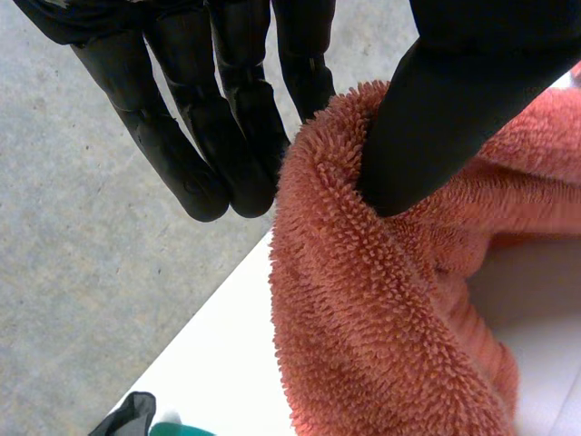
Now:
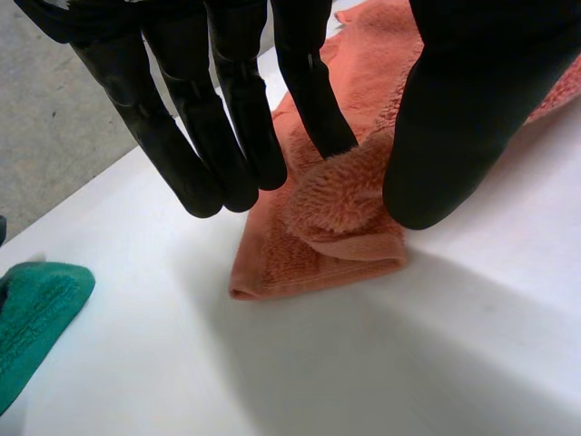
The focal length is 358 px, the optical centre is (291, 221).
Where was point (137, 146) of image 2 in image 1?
[224, 281]
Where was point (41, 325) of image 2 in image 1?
out of view
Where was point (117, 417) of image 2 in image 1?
out of view
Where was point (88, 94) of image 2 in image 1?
[183, 249]
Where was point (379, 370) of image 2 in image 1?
out of view
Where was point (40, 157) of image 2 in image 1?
[152, 308]
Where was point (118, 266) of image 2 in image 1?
out of view
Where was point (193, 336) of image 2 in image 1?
out of view
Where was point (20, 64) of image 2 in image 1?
[134, 240]
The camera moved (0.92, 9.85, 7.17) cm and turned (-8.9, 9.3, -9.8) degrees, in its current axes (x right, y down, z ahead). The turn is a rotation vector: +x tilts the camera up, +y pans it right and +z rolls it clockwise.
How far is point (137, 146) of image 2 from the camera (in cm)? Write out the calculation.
Same point in image 1: (224, 281)
Lens distortion: small
Without the rotation = (224, 281) rotated by (8.9, -9.3, 9.8) degrees = (158, 209)
Shift in y = 209 - 146 = 63 px
Pixels from centre = 209 - 221 = -12 px
Depth = (focal length · move down - pixels from centre · move ahead) / shift = (358 · 9.85 - (-12) · 7.17) / 63 = (3526.3 - (-86.04)) / 63 = 3612.34 / 63 = 57.3 cm
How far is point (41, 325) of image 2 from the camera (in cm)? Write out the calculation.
Same point in image 1: out of view, so can't triangulate
Depth ≈ 21.1 cm
